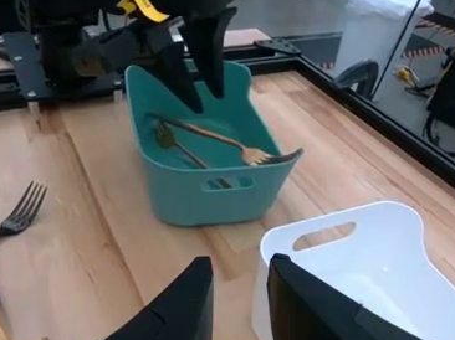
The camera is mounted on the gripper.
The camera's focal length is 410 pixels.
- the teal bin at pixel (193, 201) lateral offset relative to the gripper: 2.1 cm to the left
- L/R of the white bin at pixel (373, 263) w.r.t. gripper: right
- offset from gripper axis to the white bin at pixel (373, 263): 13.2 cm to the right, 11.5 cm down
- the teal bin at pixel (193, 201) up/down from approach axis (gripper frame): 6.9 cm down
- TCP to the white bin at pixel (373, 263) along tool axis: 20.7 cm
